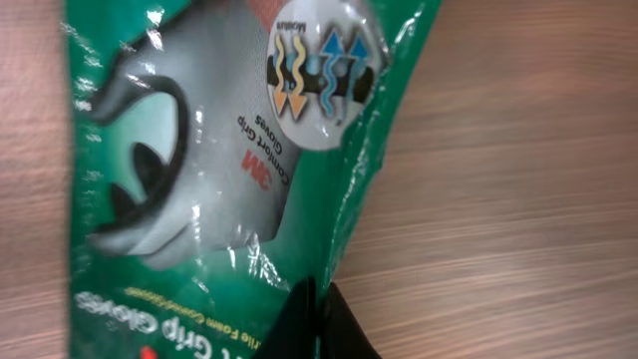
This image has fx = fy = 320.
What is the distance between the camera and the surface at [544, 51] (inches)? 7.0
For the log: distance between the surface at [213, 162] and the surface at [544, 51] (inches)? 7.3
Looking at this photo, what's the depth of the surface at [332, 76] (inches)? 5.8
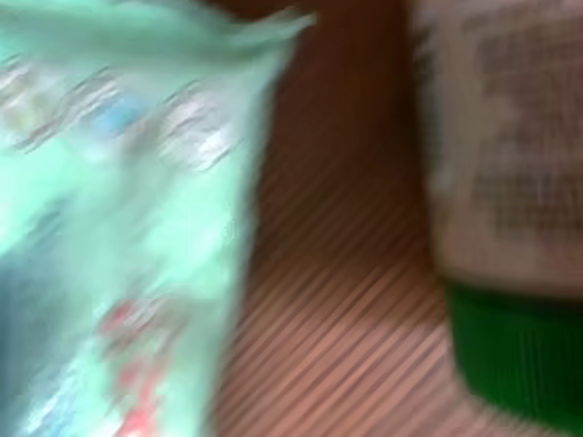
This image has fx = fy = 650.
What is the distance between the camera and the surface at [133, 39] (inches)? 4.8
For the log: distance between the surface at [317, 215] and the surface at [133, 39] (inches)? 2.3
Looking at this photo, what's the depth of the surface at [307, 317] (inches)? 6.1
